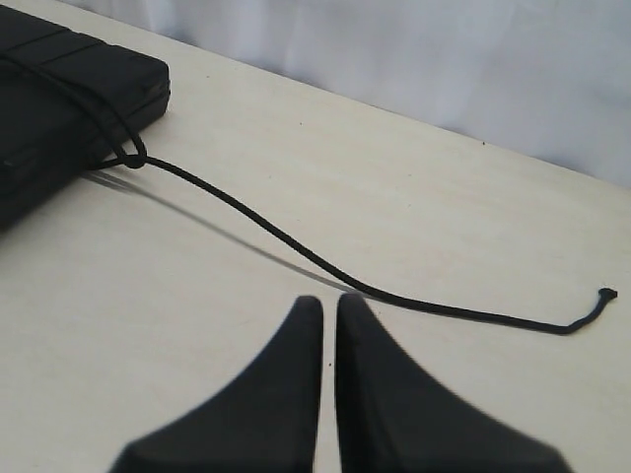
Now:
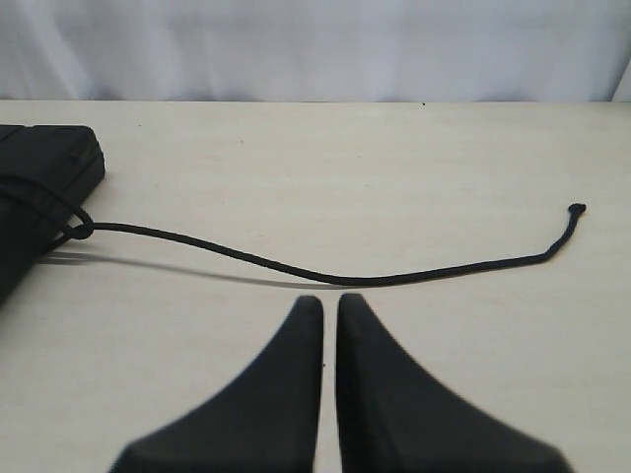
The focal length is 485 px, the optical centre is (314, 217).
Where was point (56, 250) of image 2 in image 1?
[103, 171]
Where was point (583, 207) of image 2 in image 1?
[614, 294]
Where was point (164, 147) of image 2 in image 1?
[226, 105]
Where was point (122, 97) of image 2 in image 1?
[198, 43]
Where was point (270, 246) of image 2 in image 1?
[305, 233]
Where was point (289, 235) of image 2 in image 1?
[325, 228]
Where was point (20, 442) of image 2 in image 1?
[25, 344]
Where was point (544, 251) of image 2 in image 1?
[567, 325]
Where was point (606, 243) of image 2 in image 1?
[628, 336]
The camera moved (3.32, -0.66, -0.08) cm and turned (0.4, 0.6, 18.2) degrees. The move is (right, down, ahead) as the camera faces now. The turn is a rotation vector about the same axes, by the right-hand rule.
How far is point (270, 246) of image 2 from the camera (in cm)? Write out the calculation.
In image 1: (305, 233)
Lens distortion: small
Corrected for the turn = (305, 233) rotated by (-0.4, -0.6, -18.2) degrees = (306, 239)
Parallax in x = 306 - 270 = 36 px
Pixels from centre = 306 - 314 = -8 px
Depth = (focal length × move right - pixels from centre × move ahead) / parallax = (485 × 3.32 - (-8) × (-0.08)) / 36 = (1610.2 - 0.64) / 36 = 1609.56 / 36 = 44.7 cm
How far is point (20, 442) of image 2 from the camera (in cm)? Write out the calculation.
In image 1: (25, 344)
Lens distortion: small
Corrected for the turn = (25, 344) rotated by (-0.4, -0.6, -18.2) degrees = (73, 434)
Parallax in x = 73 - 20 = 53 px
Pixels from centre = 73 - 314 = -241 px
Depth = (focal length × move right - pixels from centre × move ahead) / parallax = (485 × 3.32 - (-241) × (-0.08)) / 53 = (1610.2 - 19.28) / 53 = 1590.92 / 53 = 30.0 cm
